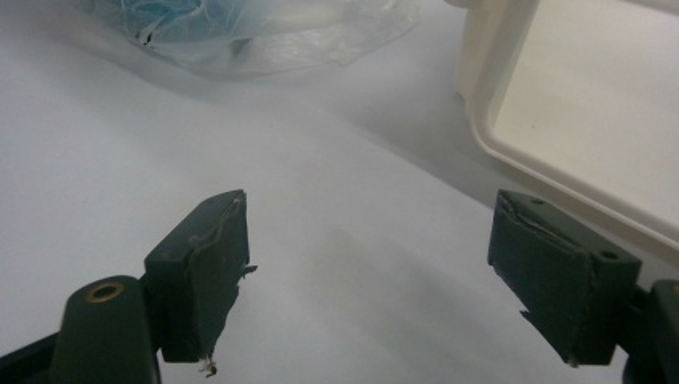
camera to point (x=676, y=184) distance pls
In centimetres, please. 14.4
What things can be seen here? A clear plastic bag with something blue inside, an off-white tray and two dark gripper fingers are in view.
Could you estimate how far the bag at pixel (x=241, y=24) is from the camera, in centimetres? 18.2
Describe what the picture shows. Two dark, worn gripper fingers are open over a white surface, with a clear plastic bag holding something blue at the top and part of an off-white tray on the right.
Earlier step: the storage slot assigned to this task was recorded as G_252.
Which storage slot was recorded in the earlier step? The recorded storage slot was G_252.
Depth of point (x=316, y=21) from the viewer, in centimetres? 19.6
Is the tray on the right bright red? No, it's off-white.
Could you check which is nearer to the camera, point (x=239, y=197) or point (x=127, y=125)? point (x=239, y=197)
